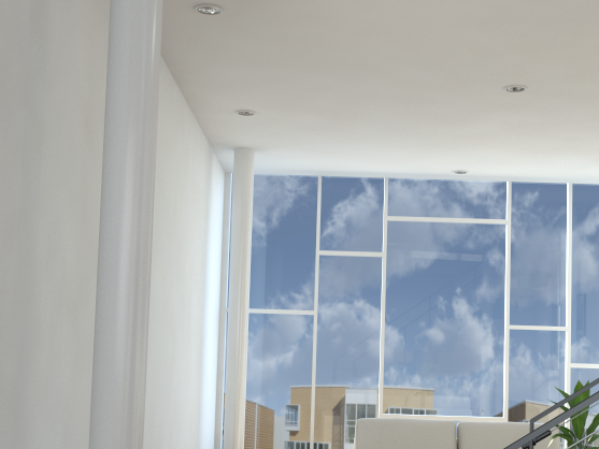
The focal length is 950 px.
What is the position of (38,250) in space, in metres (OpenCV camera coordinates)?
(-0.75, 0.08, 2.76)

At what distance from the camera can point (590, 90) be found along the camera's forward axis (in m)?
5.09

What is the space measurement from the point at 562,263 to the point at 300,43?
408cm

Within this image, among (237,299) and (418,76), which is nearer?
(418,76)

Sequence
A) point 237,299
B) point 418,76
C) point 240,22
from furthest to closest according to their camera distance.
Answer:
point 237,299 > point 418,76 > point 240,22

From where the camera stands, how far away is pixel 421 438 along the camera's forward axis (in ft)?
19.1

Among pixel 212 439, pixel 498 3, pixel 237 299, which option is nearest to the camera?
pixel 498 3

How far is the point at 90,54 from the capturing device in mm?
3338

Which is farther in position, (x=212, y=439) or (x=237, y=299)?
(x=212, y=439)

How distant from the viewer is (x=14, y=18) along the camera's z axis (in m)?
2.53

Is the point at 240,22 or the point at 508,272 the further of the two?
the point at 508,272

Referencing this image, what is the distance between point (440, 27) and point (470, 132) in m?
2.02

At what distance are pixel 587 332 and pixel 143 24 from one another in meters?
5.85

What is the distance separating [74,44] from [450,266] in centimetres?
511

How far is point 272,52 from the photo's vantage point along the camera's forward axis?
462 centimetres

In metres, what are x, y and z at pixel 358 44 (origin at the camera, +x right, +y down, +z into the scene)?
(0.27, -0.83, 4.46)

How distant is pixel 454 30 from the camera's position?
4221mm

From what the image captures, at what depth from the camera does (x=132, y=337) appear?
2.61 meters

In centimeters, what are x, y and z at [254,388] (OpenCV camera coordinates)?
(-37, 133, 765)

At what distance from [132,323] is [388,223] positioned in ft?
17.5

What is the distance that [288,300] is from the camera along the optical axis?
774 centimetres

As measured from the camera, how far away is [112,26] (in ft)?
8.98

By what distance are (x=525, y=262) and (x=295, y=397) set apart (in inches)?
85.6
